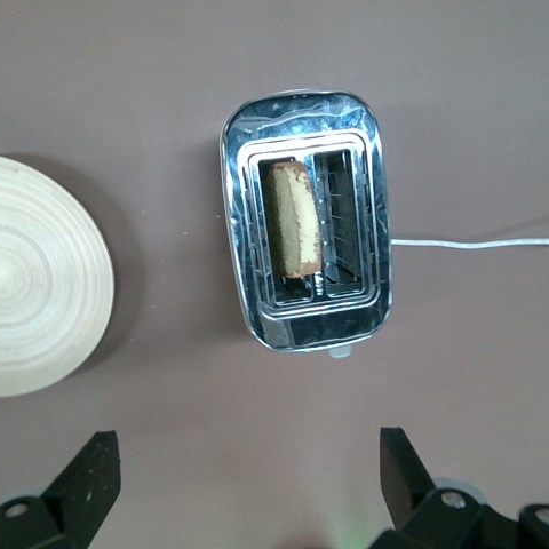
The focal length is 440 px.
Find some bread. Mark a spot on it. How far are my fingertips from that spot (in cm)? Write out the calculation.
Where the fingertips would meet: at (250, 437), depth ≈ 16.4 cm
Bread: at (294, 223), depth ≈ 39.7 cm
Forward = object depth − fingertip depth = 39.7 − 16.4 = 23.3 cm
Right of the fingertips ≈ 2.4 cm
Down from the fingertips ≈ -10.7 cm
Distance = √(forward² + right² + down²) = √(23.3² + 2.4² + (-10.7)²) = 25.8 cm
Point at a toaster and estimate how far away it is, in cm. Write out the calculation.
Location: (305, 326)
Edges: (290, 92), (335, 346)
Apparent span = √((335 − 290)² + (346 − 92)²) = 258 px
True span ≈ 24.6 cm
Distance = focal length × true span / apparent span = 440 × 24.6 / 258 = 42.0 cm
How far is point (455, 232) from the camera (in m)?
0.627
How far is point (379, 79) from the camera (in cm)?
57.6
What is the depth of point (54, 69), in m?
0.537
